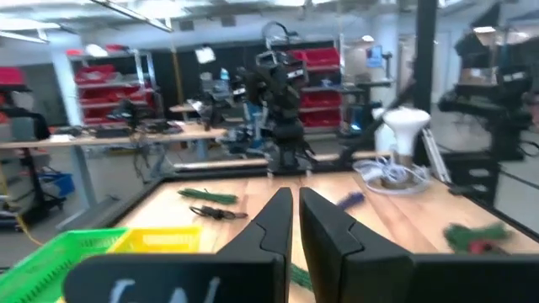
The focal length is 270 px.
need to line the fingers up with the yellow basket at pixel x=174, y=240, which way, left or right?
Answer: left
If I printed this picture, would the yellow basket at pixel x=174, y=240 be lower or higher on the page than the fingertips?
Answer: lower
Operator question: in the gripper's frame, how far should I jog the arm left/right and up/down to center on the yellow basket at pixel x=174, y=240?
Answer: 6.4 inches to the left, 8.5 inches down
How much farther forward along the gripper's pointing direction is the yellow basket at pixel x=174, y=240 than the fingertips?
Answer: around 10.0 inches
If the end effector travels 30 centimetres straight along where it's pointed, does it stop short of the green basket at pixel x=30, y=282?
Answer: no
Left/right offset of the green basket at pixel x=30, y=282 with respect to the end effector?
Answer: 12.7 inches to the left
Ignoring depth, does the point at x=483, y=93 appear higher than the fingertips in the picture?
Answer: yes
